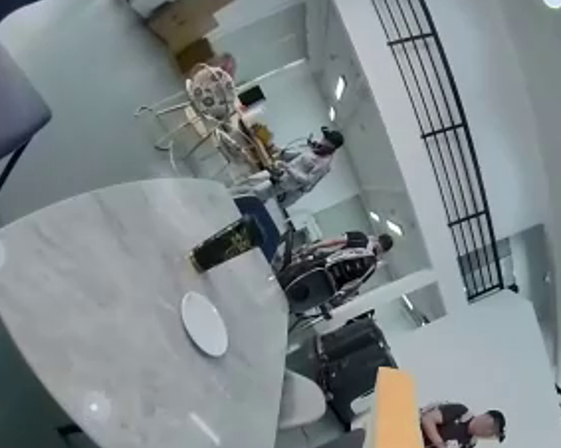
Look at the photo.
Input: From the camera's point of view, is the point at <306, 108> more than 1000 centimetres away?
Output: no
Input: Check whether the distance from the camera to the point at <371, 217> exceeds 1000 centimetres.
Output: no
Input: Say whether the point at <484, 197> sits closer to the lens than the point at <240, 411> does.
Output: no
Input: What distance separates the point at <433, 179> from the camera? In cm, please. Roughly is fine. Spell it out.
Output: four hundred thirty-two centimetres
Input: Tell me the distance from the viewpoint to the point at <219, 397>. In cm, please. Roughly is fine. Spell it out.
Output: fifty-six centimetres
